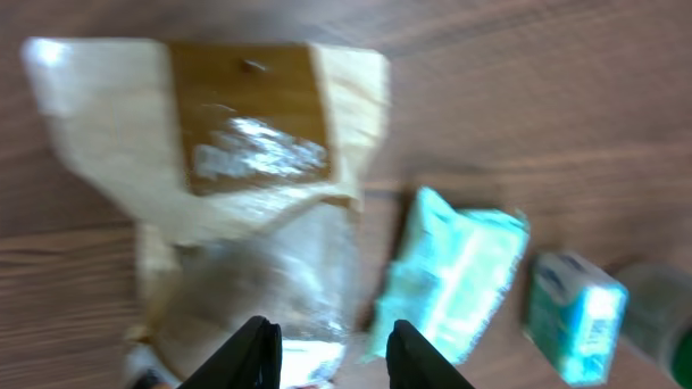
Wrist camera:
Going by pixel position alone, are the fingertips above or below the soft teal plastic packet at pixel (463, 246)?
Below.
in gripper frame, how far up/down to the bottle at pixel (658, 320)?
105mm down.
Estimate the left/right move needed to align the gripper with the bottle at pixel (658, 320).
222mm to the right.
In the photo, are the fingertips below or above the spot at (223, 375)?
Above.
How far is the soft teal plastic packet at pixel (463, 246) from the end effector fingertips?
139mm.
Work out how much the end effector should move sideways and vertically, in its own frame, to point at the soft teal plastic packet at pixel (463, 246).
77mm to the right; 41mm down.
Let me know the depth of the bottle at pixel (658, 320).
245mm.
